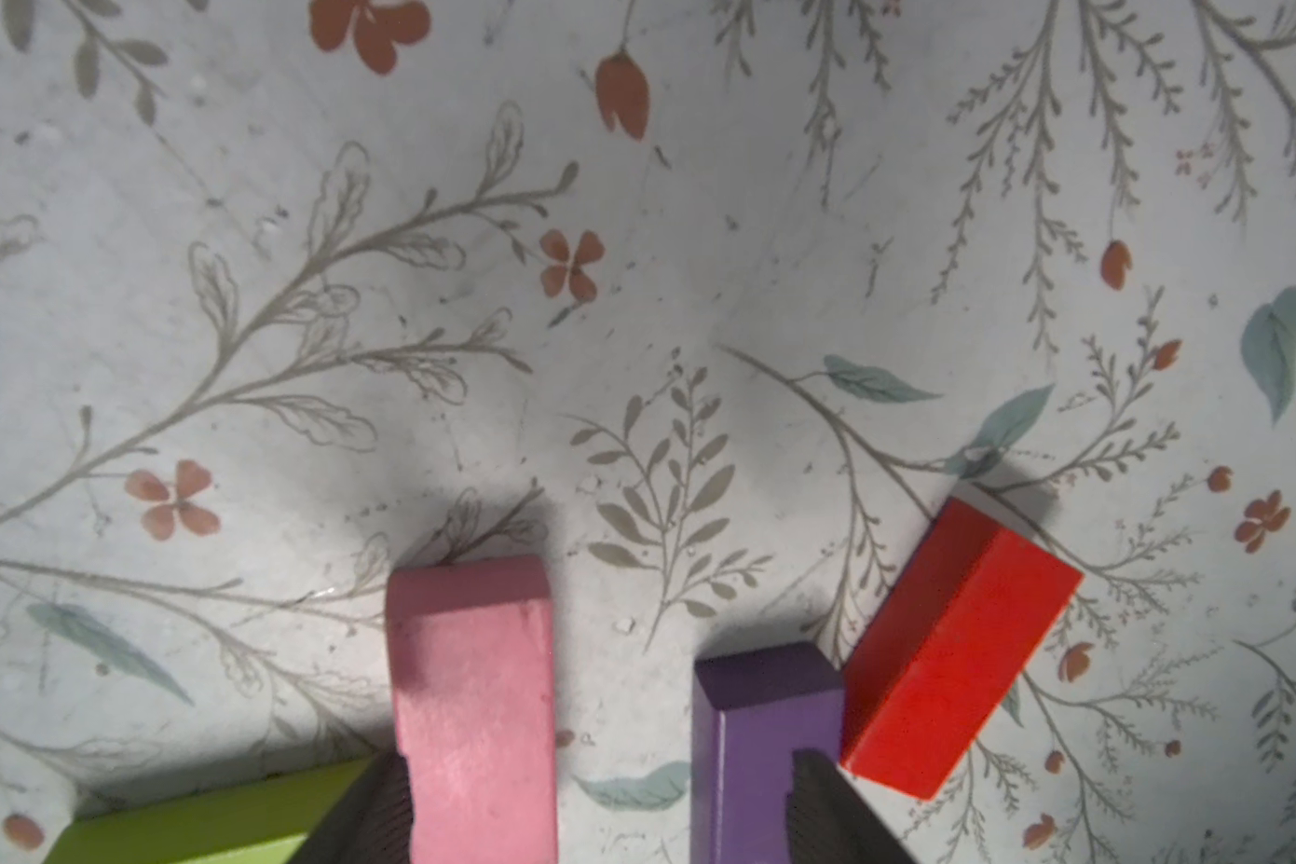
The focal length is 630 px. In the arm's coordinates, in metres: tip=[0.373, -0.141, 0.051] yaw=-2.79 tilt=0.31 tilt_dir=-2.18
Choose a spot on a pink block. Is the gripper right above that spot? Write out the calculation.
Pink block: at (474, 731)
Spot straight below the gripper: (567, 694)
Gap right in the image ≈ -0.018 m
Gap up in the image ≈ -0.004 m
Image right, in the arm's axes = (cos(yaw), sin(yaw)) = (cos(-2.79), sin(-2.79)) = (-0.939, -0.344)
Image up, in the arm's axes = (-sin(yaw), cos(yaw)) = (0.344, -0.939)
Move = gap right · image right + gap up · image up = -0.018 · (-0.939, -0.344) + (-0.004) · (0.344, -0.939) = (0.016, 0.010) m
Goal = tip + move = (0.373, -0.141) + (0.016, 0.010) = (0.389, -0.131) m
Distance to move = √(0.016² + 0.010²) = 0.019 m
Lined up (within 0.02 m)? 0.019 < 0.02, so yes
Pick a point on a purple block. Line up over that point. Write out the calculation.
Purple block: at (756, 777)
Spot straight below the gripper: (567, 694)
Gap right in the image ≈ 0.039 m
Gap up in the image ≈ -0.028 m
Image right, in the arm's axes = (cos(yaw), sin(yaw)) = (cos(-2.79), sin(-2.79)) = (-0.939, -0.344)
Image up, in the arm's axes = (-sin(yaw), cos(yaw)) = (0.344, -0.939)
Move = gap right · image right + gap up · image up = 0.039 · (-0.939, -0.344) + (-0.028) · (0.344, -0.939) = (-0.046, 0.013) m
Goal = tip + move = (0.373, -0.141) + (-0.046, 0.013) = (0.327, -0.128) m
Distance to move = √((-0.046)² + 0.013²) = 0.048 m
Lined up to begin with (within 0.02 m)? 0.048 ≥ 0.02, so no
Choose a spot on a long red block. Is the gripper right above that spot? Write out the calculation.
Long red block: at (959, 651)
Spot straight below the gripper: (567, 694)
Gap right in the image ≈ 0.084 m
Gap up in the image ≈ -0.006 m (measured in the arm's xy plane; from this camera angle, the point appears above the landing spot)
Image right, in the arm's axes = (cos(yaw), sin(yaw)) = (cos(-2.79), sin(-2.79)) = (-0.939, -0.344)
Image up, in the arm's axes = (-sin(yaw), cos(yaw)) = (0.344, -0.939)
Move = gap right · image right + gap up · image up = 0.084 · (-0.939, -0.344) + (-0.006) · (0.344, -0.939) = (-0.081, -0.023) m
Goal = tip + move = (0.373, -0.141) + (-0.081, -0.023) = (0.292, -0.164) m
Distance to move = √((-0.081)² + (-0.023)²) = 0.084 m
Lined up (within 0.02 m)? 0.084 ≥ 0.02, so no
